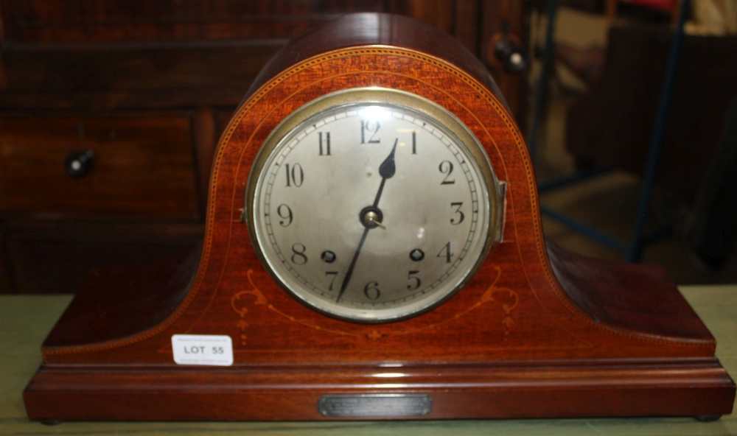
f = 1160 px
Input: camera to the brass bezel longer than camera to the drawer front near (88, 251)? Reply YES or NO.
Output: NO.
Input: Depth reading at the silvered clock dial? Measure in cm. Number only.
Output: 70.4
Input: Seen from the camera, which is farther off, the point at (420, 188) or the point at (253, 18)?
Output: point at (253, 18)
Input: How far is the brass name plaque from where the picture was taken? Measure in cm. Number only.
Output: 75.1
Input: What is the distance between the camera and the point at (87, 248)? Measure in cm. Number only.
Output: 113.4
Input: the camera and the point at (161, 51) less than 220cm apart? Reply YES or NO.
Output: YES.
